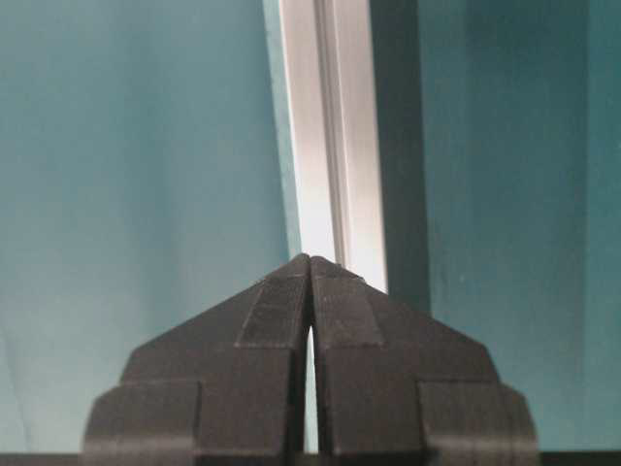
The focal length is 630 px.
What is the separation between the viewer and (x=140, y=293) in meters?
0.291

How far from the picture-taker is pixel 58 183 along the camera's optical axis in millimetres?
280

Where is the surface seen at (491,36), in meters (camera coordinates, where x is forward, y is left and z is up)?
(0.254, -0.074, 0.083)

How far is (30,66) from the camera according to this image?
0.268 m

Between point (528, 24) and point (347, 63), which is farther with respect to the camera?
point (528, 24)

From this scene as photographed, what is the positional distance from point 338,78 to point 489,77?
9.1cm

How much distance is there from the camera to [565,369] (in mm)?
286

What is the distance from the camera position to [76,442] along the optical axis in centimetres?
31.2

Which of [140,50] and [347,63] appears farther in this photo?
[140,50]

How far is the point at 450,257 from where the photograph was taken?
10.91 inches

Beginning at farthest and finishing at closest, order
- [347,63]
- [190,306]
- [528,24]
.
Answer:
[190,306] → [528,24] → [347,63]

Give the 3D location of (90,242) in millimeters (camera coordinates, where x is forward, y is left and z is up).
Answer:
(286, 98, 0)

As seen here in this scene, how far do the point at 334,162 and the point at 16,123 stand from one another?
155 millimetres

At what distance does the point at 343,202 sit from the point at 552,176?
0.362 ft

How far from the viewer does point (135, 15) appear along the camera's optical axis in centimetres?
26.0

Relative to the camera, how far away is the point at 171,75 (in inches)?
10.49

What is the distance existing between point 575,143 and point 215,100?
15.2 cm

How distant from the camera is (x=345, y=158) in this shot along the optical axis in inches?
7.92

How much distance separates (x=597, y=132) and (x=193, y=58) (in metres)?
0.170

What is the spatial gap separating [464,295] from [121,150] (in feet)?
0.538

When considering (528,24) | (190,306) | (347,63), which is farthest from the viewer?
(190,306)

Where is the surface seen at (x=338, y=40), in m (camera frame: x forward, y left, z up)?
(0.194, -0.010, 0.062)
